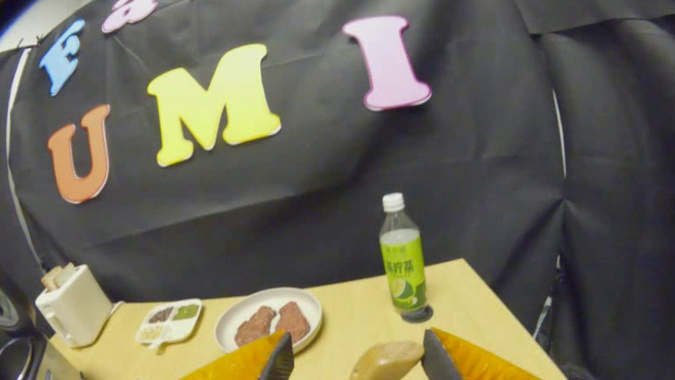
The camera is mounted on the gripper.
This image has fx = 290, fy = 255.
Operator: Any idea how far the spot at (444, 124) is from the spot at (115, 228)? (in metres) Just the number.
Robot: 0.998
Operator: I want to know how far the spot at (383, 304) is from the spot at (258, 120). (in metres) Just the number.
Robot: 0.561
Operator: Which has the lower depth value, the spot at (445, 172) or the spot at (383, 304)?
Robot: spot at (383, 304)
